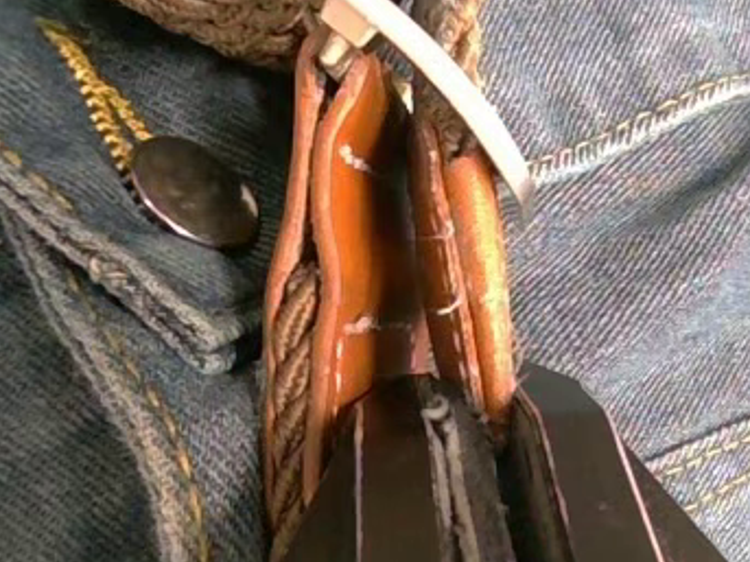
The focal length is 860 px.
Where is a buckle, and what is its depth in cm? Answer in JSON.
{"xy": [364, 20], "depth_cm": 8.2}
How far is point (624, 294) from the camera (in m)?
0.11
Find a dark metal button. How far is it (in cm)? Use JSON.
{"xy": [195, 189], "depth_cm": 9.4}
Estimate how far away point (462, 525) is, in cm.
6.6
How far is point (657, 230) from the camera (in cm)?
11.7
